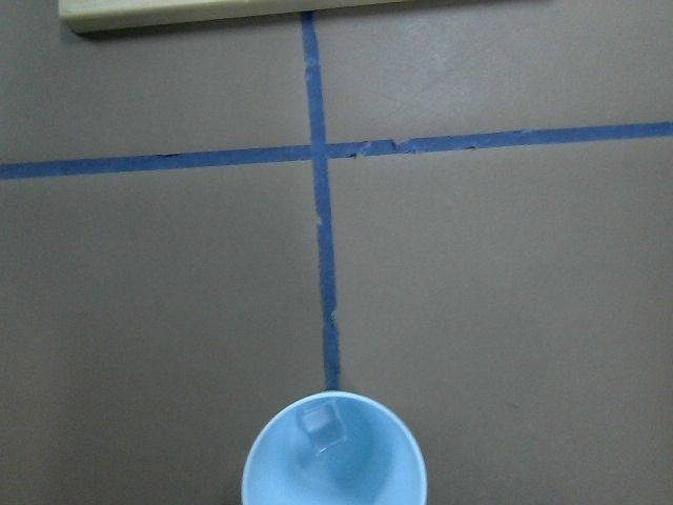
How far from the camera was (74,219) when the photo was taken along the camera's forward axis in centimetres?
30.3

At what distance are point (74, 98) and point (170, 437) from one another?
222 mm

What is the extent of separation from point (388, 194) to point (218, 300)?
125mm

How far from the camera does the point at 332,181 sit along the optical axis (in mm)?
310

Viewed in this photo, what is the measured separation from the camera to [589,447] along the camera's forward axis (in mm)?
290

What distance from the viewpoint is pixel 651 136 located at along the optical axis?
12.50 inches

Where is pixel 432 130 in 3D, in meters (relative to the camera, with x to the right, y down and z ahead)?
(0.062, -0.078, 0.315)

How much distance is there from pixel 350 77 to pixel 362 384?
7.74 inches

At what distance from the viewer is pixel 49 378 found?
0.290m

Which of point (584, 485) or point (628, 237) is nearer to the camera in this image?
point (584, 485)

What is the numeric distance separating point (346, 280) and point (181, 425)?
13.0 cm

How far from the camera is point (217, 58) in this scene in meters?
0.320

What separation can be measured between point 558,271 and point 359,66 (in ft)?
0.604

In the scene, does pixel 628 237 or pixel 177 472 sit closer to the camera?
pixel 177 472

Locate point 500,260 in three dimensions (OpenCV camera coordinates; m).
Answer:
(0.102, 0.006, 0.305)

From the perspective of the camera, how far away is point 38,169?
1.008 feet

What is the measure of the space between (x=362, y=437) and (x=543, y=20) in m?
0.295

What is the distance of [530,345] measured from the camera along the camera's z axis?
0.298 m

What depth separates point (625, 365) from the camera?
11.69 inches

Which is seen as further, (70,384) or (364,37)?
(364,37)

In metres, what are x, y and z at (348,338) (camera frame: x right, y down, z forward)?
(0.007, 0.053, 0.297)
